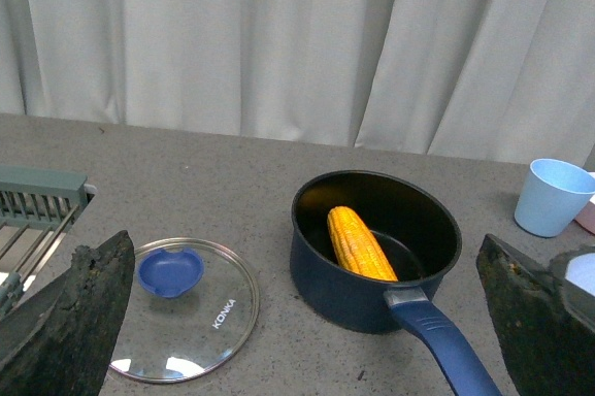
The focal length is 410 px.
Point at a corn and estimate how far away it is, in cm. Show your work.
Pixel: (358, 250)
Endpoints: (339, 259), (375, 239)
Size in pixels = sqrt((375 - 339)^2 + (259 - 239)^2) = 41 px
Physical size: about 4.4 cm
Depth = focal length * physical size / size in pixels = 410 * 4.4 / 41 = 44.0 cm
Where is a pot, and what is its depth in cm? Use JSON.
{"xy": [417, 232], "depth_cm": 47.8}
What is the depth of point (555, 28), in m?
0.583
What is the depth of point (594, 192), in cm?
50.3
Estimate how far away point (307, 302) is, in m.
0.423
